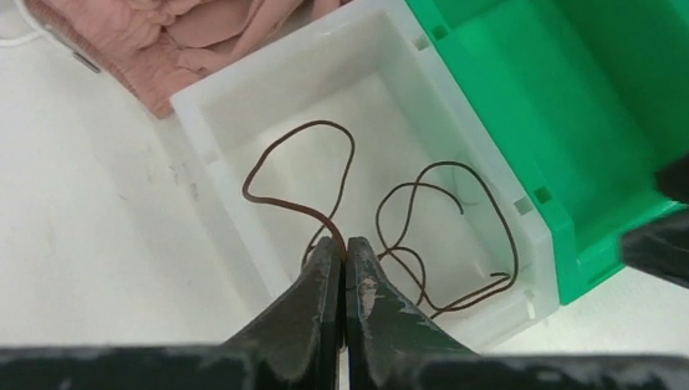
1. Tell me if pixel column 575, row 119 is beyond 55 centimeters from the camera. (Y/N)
N
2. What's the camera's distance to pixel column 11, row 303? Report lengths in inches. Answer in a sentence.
The camera sees pixel column 11, row 303 at a depth of 12.2 inches.
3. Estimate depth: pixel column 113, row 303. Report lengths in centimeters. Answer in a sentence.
Pixel column 113, row 303 lies at roughly 31.0 centimeters from the camera.
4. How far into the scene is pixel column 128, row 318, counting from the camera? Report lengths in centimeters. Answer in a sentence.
Pixel column 128, row 318 has a depth from the camera of 30.9 centimeters.
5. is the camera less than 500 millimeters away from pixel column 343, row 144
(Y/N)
Y
